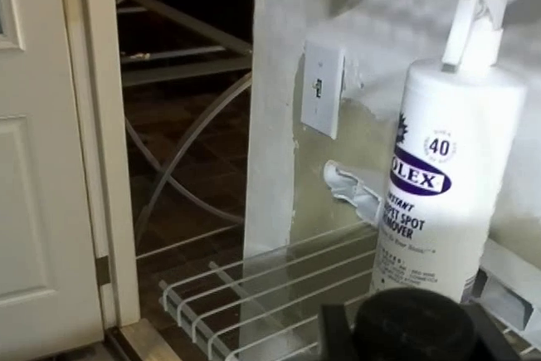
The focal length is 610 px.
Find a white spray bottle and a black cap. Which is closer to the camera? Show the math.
White spray bottle: pixel (462, 100), depth ~ 37.4 cm
Black cap: pixel (414, 330), depth ~ 14.9 cm
Depths: 14.9 < 37.4
Closer: black cap
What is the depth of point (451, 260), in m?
0.43
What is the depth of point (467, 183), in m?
0.40
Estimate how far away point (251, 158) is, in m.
0.94
